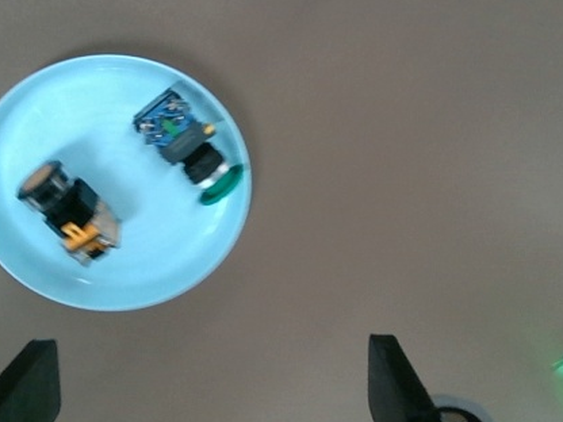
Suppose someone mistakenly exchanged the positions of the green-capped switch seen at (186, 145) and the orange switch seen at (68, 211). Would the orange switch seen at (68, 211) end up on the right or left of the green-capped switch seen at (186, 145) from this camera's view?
right
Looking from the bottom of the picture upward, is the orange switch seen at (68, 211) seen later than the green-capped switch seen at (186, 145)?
no
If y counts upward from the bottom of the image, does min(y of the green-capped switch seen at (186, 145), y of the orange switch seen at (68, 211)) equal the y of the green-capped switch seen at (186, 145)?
no
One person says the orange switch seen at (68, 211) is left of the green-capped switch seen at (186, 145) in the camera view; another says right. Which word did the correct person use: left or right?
left
